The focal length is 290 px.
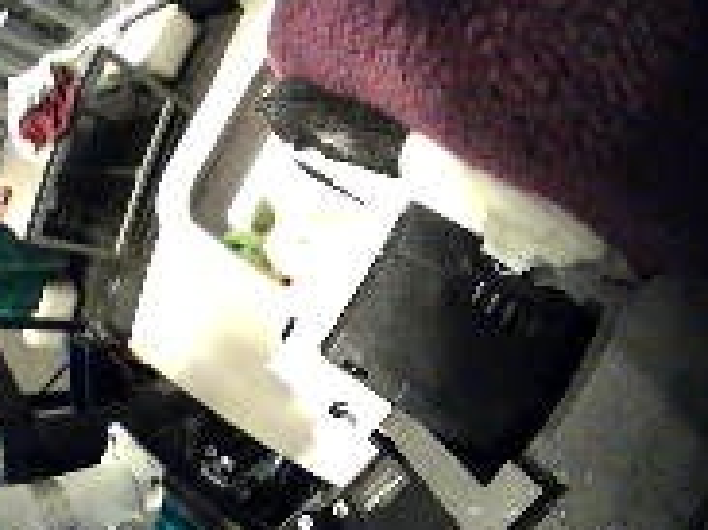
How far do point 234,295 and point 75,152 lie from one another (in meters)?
2.727

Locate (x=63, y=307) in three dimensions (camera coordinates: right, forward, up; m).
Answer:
(-1.777, 1.199, -0.281)

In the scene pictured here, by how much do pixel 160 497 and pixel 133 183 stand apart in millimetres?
1750

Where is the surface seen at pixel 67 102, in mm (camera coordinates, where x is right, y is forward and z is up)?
(-1102, 696, 714)

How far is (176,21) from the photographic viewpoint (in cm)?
120.8

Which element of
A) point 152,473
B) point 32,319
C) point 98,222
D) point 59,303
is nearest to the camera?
point 152,473

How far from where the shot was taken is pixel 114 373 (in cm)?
92.0

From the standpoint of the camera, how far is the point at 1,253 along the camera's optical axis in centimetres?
78.3

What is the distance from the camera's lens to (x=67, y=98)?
706mm

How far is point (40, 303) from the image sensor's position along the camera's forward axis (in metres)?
1.063

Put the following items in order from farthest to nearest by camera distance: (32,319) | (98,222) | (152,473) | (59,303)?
(98,222) → (59,303) → (32,319) → (152,473)

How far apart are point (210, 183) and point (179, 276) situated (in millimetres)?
175

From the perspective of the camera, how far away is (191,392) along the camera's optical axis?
0.365 m

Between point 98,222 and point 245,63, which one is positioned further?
point 98,222

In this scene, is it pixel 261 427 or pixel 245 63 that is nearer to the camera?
pixel 245 63

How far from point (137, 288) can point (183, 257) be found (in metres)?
1.262

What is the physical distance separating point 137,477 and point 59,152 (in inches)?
48.71

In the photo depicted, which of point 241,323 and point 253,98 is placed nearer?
point 253,98

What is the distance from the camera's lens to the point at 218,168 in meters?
0.325

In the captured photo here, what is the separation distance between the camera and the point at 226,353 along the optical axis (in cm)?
36.1

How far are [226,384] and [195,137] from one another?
0.330 m

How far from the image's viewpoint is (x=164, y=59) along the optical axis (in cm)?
125.6

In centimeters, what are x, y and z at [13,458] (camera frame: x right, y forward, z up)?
(-55.7, 20.2, -36.7)
